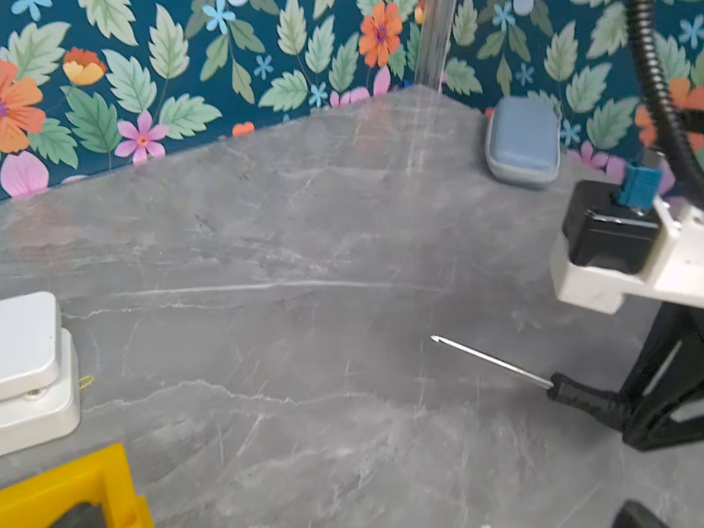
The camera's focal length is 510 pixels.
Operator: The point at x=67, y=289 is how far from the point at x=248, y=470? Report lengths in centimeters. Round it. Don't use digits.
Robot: twenty-two centimetres
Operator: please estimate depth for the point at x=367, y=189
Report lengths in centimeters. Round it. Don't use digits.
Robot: fifty-seven centimetres
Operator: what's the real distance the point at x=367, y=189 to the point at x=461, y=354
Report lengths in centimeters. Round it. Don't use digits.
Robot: twenty-three centimetres
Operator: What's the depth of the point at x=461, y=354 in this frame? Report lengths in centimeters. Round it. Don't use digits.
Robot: forty centimetres
